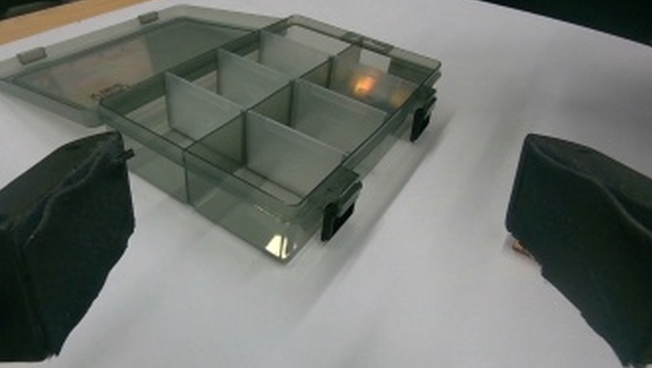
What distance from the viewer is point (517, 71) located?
0.427 meters

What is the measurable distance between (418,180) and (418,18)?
0.315 meters

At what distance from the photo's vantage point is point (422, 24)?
499 millimetres

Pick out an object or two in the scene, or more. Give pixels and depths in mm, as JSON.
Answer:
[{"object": "box", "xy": [266, 130], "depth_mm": 228}]

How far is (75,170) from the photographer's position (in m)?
0.072

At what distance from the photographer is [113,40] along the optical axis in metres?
0.358

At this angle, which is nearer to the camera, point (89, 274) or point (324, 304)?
point (89, 274)

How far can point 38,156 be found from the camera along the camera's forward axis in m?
0.235

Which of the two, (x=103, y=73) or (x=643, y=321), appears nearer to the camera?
(x=643, y=321)

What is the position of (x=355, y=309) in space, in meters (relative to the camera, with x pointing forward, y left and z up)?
(0.194, -0.013, -0.056)

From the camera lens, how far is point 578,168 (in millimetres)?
81

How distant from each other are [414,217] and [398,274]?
4.4 centimetres

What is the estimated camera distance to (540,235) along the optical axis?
3.53 inches

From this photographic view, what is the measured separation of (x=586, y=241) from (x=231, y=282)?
0.491 feet

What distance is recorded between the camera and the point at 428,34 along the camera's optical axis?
0.478 metres

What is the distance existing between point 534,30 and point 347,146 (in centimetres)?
39.7

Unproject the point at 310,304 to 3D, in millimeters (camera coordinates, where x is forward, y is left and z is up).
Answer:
(193, 7, -54)

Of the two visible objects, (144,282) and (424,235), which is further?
(424,235)
